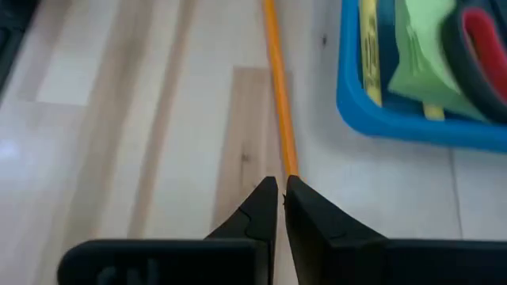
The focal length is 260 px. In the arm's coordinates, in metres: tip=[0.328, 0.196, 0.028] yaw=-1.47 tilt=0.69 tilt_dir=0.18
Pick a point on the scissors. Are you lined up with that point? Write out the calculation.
Scissors: at (474, 27)
Going straight down, the gripper lands at: (280, 195)
Gap right in the picture ≈ 0.105 m
Gap up in the picture ≈ 0.087 m
Picture right, in the arm's axes = (cos(yaw), sin(yaw)) = (cos(-1.47), sin(-1.47)) = (0.101, -0.995)
Picture up, in the arm's axes = (-sin(yaw), cos(yaw)) = (0.995, 0.101)
Move = gap right · picture right + gap up · picture up = 0.105 · (0.101, -0.995) + 0.087 · (0.995, 0.101) = (0.097, -0.096) m
Target = tip + move = (0.328, 0.196) + (0.097, -0.096) = (0.425, 0.100) m
Length of the move = √(0.097² + (-0.096)²) = 0.136 m
Lined up (within 0.02 m)? 0.136 ≥ 0.02, so no
